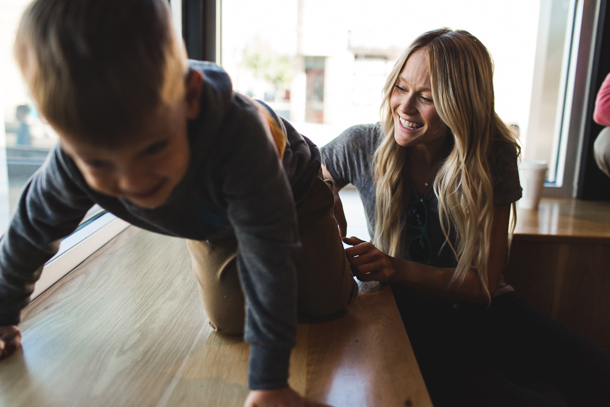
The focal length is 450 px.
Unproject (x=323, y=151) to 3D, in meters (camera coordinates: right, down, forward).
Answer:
(0.05, -0.15, 1.31)

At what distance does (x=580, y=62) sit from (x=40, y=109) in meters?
2.03

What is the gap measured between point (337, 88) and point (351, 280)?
1178 mm

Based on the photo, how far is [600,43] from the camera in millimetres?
1769

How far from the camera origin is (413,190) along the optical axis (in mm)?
1178

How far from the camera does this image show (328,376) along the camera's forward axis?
0.74 meters

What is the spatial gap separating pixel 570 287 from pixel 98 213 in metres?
1.54

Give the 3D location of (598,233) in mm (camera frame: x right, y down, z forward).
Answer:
(950, 95, 1438)

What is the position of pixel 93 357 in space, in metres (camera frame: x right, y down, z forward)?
(-0.37, 0.27, 0.78)

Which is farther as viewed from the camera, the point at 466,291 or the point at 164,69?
the point at 466,291

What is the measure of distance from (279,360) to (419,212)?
0.70 meters

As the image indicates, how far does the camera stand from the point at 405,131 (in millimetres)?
1053

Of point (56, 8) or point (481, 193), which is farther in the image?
point (481, 193)

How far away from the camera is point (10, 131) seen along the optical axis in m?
0.96

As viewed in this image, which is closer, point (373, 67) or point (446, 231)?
point (446, 231)

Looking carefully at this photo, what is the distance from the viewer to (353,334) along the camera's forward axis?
87 centimetres

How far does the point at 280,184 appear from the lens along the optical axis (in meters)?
0.56

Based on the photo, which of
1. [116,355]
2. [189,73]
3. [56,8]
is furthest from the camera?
[116,355]

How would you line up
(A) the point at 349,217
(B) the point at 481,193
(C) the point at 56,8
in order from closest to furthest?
1. (C) the point at 56,8
2. (B) the point at 481,193
3. (A) the point at 349,217

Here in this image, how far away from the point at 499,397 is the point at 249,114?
2.51 ft

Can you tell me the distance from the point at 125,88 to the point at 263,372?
1.24 feet

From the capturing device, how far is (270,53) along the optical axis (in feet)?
6.31

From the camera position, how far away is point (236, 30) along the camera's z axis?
1898 millimetres
